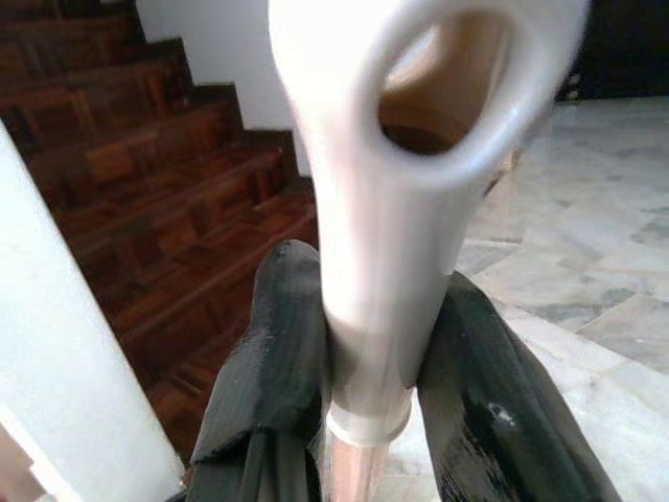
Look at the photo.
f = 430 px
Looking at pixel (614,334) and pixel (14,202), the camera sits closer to pixel (14,202).
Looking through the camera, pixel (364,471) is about 116 millimetres away.
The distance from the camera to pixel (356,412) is 95 millimetres.
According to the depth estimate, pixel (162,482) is 744 millimetres from the camera.
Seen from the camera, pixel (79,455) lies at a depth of 615 millimetres.
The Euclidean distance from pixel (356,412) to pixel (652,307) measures 1447 millimetres.
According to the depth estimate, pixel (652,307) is 1213 millimetres from the camera.
